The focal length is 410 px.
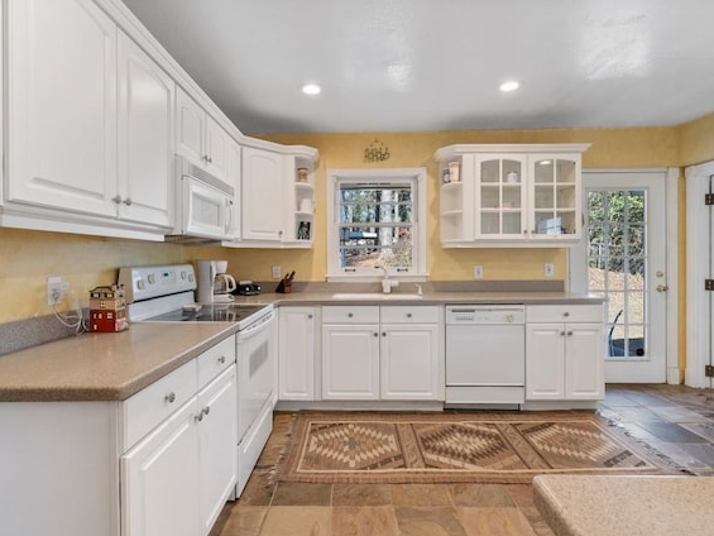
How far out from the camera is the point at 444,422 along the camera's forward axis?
9.71 feet

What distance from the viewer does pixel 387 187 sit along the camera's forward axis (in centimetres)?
381

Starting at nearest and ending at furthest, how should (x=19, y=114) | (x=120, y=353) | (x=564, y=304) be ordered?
1. (x=19, y=114)
2. (x=120, y=353)
3. (x=564, y=304)

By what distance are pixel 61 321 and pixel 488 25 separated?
244 centimetres

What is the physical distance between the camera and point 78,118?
51.8 inches

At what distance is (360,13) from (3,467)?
86.5 inches

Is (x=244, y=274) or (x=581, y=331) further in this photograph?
(x=244, y=274)

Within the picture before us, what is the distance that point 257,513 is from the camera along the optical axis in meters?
1.95

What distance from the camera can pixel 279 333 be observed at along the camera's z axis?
312 cm

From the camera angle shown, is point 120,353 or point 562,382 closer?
point 120,353

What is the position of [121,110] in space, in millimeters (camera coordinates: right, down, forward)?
(-906, -606, 1566)

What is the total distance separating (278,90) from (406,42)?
1.01 metres

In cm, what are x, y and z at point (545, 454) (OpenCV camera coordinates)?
(114, 113, 250)

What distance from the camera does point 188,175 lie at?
2.08m

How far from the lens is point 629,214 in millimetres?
3786

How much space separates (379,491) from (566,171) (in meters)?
2.90

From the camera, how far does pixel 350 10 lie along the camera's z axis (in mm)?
1978

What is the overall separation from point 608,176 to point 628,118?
0.51m

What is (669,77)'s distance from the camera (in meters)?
2.76

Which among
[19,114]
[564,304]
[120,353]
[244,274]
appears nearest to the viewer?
[19,114]

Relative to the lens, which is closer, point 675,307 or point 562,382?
point 562,382

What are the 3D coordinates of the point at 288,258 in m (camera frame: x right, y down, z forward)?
(-0.62, -0.09, 3.72)

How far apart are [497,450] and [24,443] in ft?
7.83
